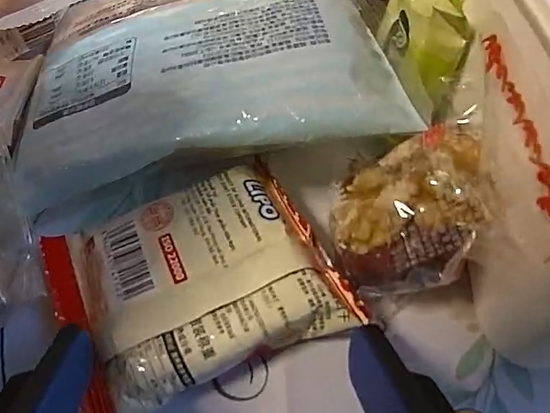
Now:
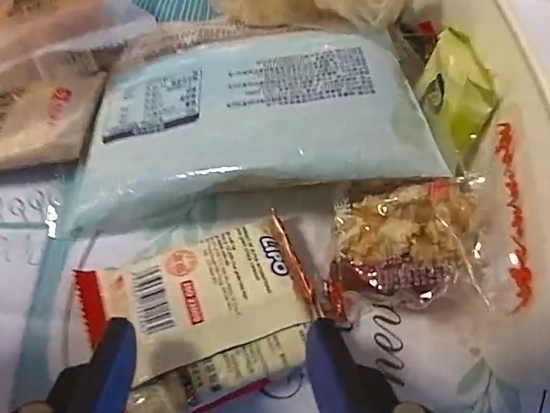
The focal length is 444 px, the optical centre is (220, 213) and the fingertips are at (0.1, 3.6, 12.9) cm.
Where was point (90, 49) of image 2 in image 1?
[15, 28]
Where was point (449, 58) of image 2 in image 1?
out of view
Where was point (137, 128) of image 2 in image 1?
[67, 108]
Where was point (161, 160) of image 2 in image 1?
[93, 140]
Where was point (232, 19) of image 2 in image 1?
out of view
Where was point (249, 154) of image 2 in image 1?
[188, 123]
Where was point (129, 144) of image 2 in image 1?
[59, 125]
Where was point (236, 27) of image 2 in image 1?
out of view
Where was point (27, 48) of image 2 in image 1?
out of view
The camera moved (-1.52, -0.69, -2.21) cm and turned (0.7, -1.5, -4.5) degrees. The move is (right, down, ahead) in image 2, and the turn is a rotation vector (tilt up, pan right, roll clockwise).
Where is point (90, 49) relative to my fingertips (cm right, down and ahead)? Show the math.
Match in image 1: (15, 28)
Lens distortion: too large to triangulate
Depth by eye ≈ 18.1 cm
Right of the camera ≈ -5.8 cm
Down from the camera ≈ -7.2 cm
From the fingertips = (right, down, depth) - fingertips = (-5.8, -7.2, 18.1) - (0.1, 3.6, 12.9) = (-5.9, -10.8, 5.2) cm
Between the fingers? no
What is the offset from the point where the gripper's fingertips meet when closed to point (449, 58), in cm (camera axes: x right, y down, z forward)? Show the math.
Match in image 1: out of view, so can't triangulate
Depth by eye ≈ 14.9 cm
Right of the camera ≈ 9.0 cm
Down from the camera ≈ -6.0 cm
From the fingertips = (right, down, depth) - fingertips = (9.0, -6.0, 14.9) - (0.1, 3.6, 12.9) = (8.9, -9.6, 2.0) cm
Between the fingers? no
